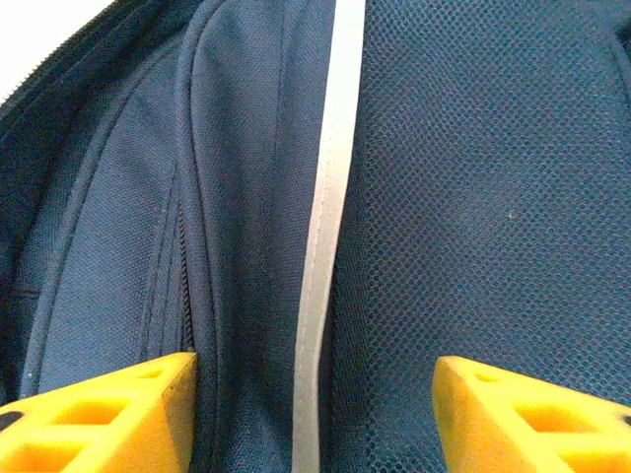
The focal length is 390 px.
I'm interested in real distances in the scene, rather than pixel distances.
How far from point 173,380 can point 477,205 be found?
0.091m

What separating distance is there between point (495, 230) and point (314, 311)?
57 mm

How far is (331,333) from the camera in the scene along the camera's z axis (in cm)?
10.4

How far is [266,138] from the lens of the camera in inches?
4.52

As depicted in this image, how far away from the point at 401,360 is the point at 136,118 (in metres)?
0.113

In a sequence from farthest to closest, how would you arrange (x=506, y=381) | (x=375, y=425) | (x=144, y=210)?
(x=144, y=210) > (x=375, y=425) > (x=506, y=381)

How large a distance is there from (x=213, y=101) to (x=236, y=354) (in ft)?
0.232

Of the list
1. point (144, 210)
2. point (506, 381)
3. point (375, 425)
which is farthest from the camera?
point (144, 210)

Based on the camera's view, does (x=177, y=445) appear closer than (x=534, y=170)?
Yes

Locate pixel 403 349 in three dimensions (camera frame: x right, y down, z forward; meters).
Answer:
(0.025, 0.031, 0.105)

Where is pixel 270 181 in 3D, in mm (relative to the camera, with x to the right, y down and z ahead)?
(-13, -16, 113)

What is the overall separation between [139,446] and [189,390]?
0.89 inches

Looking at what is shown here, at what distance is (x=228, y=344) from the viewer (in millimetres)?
100

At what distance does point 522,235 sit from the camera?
110 mm

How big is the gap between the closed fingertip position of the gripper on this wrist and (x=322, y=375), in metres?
0.006

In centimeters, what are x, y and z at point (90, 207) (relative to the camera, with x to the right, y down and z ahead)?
(-7.0, -0.9, 12.1)

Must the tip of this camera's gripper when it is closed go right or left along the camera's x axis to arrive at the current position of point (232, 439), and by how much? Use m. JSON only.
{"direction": "left", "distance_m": 0.023}

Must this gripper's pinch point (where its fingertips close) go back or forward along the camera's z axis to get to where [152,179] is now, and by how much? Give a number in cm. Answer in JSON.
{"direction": "forward", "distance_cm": 3.0}

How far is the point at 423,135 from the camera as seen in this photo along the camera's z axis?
0.112 metres

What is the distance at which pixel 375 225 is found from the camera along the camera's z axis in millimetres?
110

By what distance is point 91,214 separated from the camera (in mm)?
121

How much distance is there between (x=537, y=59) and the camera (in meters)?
0.116

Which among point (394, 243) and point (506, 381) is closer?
point (506, 381)

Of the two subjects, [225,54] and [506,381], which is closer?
[506,381]

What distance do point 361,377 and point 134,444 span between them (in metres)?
0.059

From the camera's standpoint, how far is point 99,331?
11.4 centimetres

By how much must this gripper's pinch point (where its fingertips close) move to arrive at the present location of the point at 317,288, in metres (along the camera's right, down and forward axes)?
(0.000, -0.021, 0.004)
